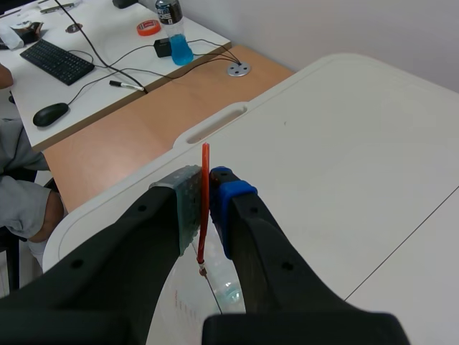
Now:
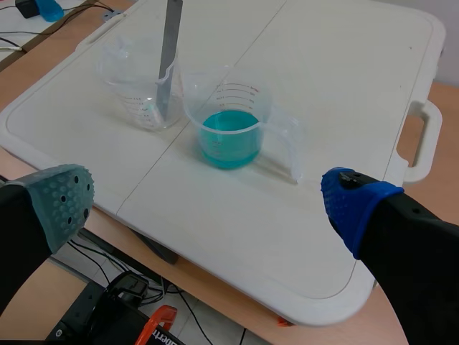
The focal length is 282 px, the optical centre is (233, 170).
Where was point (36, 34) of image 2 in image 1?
[161, 76]
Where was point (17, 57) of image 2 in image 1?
[138, 96]
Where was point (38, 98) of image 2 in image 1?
[107, 210]
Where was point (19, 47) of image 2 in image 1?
[142, 87]
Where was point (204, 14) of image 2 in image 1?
[351, 135]
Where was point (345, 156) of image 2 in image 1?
out of view
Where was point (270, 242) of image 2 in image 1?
out of view
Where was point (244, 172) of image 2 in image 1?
out of view
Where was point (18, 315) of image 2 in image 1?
out of view
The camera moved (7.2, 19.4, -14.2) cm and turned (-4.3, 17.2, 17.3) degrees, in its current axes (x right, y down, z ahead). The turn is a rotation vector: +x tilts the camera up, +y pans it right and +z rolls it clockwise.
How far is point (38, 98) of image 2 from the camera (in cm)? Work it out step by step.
Same point in image 1: (107, 210)
Lens distortion: small
Without the rotation = (107, 210) rotated by (4.3, -17.2, -17.3) degrees = (10, 251)
Shift in y = 251 - 98 = 153 px
Pixels from centre = 251 - 170 = 81 px
Depth = (focal length * move down - pixels from centre * move ahead) / shift = (282 * 19.4 - 81 * (-14.2)) / 153 = (5470.8 - (-1150.2)) / 153 = 6621 / 153 = 43.3 cm
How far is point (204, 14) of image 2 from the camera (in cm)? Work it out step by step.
Same point in image 1: (351, 135)
Lens distortion: small
Without the rotation = (351, 135) rotated by (4.3, -17.2, -17.3) degrees = (245, 97)
Shift in y = 97 - 14 = 83 px
Pixels from centre = 97 - 170 = -73 px
Depth = (focal length * move down - pixels from centre * move ahead) / shift = (282 * 19.4 - (-73) * (-14.2)) / 83 = (5470.8 - 1036.6) / 83 = 4434.2 / 83 = 53.4 cm
